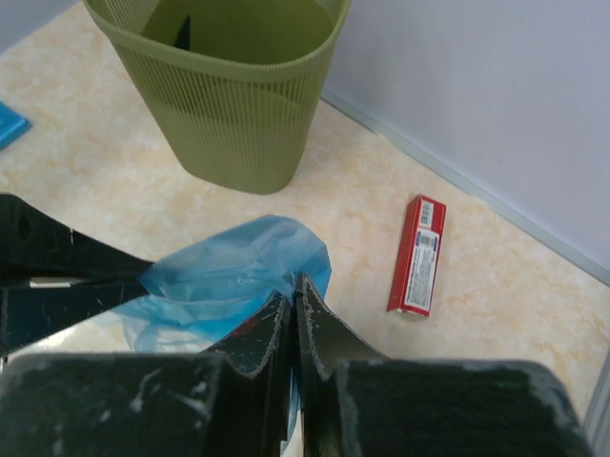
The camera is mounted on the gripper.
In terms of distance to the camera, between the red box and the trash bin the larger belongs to the red box.
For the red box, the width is 57 mm.
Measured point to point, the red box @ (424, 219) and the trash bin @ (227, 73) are 367 mm apart.
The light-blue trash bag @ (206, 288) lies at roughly 188 mm from the camera.
